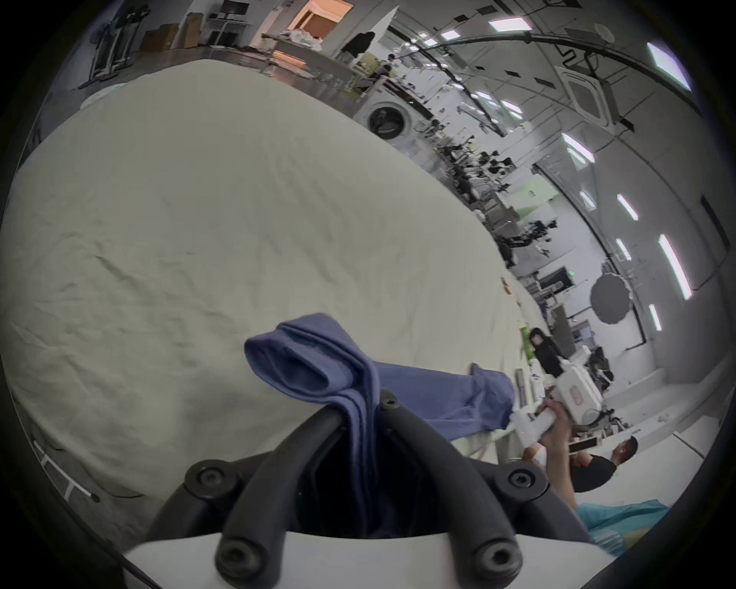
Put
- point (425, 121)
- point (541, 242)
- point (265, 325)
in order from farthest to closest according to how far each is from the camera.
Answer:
1. point (541, 242)
2. point (425, 121)
3. point (265, 325)

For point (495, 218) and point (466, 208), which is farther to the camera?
point (495, 218)

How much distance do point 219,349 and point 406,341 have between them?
0.27 metres

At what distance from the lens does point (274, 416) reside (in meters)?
0.18

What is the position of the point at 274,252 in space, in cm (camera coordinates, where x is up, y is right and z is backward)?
(5.4, -12.2, -26.1)

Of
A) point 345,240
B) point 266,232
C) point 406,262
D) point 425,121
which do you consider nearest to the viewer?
point 266,232

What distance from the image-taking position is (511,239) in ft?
12.68

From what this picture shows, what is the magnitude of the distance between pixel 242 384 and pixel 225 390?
0.02 metres

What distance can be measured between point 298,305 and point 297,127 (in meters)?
0.51

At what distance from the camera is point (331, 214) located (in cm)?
36.6

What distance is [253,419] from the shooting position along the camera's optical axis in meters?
0.17

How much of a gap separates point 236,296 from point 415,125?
7.293 ft

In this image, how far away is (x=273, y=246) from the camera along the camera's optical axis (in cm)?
26.4

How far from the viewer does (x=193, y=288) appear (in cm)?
17.7

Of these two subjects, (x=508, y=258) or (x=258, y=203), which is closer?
(x=258, y=203)

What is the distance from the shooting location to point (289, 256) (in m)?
0.27

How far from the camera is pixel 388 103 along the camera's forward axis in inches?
56.74

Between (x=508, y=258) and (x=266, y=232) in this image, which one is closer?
(x=266, y=232)

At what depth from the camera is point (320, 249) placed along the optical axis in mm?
316

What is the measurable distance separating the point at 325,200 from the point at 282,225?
0.402ft

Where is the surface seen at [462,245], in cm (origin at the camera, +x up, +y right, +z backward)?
(18.8, 36.1, -77.0)

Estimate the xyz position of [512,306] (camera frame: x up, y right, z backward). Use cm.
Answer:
(-5.7, 72.2, -93.7)

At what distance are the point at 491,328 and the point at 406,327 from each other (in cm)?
41.2
